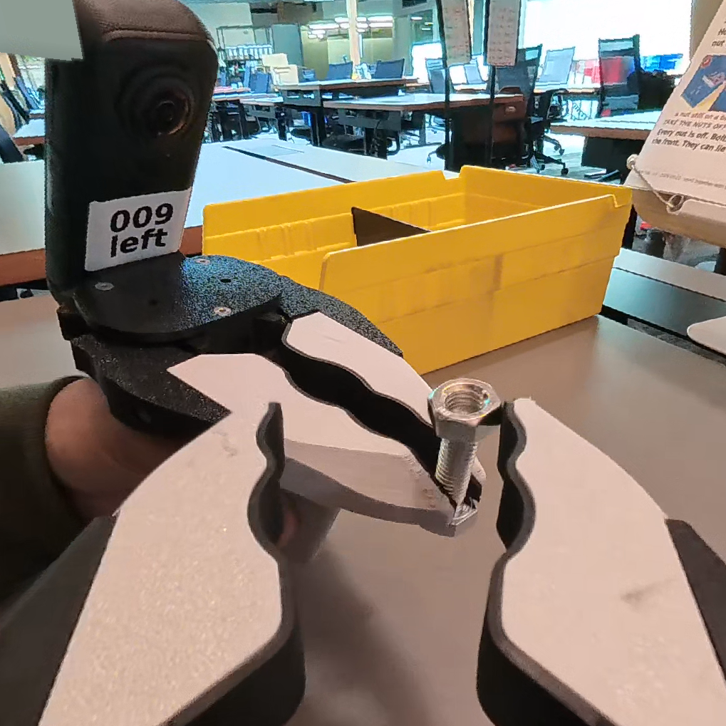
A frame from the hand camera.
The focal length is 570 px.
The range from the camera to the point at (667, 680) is 6.1 centimeters.
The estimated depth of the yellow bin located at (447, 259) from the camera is 38.2 centimeters.
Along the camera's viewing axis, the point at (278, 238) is 53.3 centimeters out.
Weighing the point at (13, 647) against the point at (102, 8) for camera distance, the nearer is the point at (13, 647).
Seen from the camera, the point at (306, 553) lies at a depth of 17.8 centimeters.
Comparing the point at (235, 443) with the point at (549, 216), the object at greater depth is the point at (549, 216).
